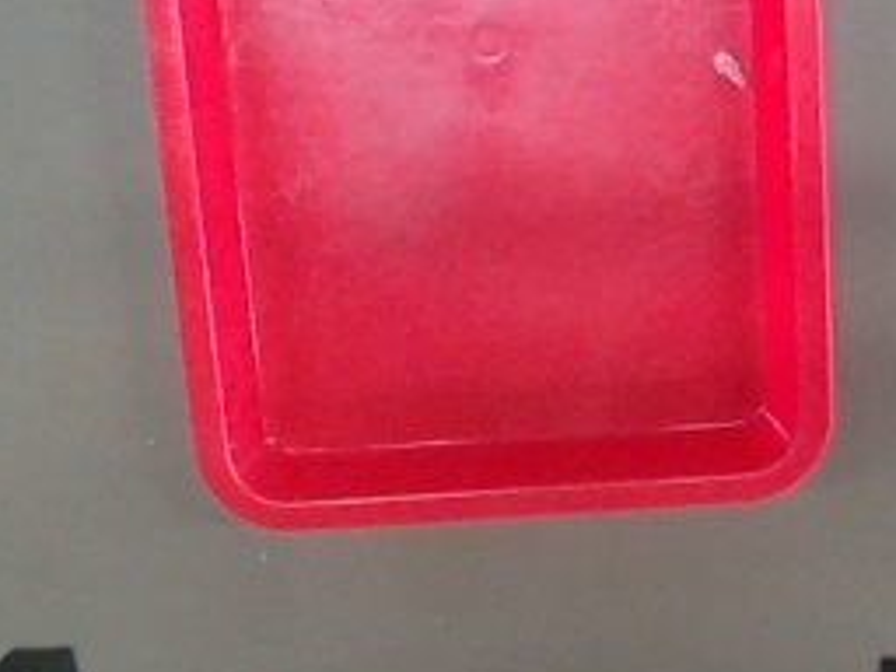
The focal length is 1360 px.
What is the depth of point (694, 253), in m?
0.575
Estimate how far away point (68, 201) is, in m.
0.570
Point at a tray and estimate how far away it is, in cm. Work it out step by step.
Pixel: (484, 1)
Edge pixels: (160, 120), (820, 79)
Span in the image = √((820 - 160)² + (120 - 79)²) = 661 px
Physical span ≈ 26.1 cm
Depth = focal length · physical span / span in the image = 1360 · 26.1 / 661 = 53.7 cm
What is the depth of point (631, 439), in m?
0.585
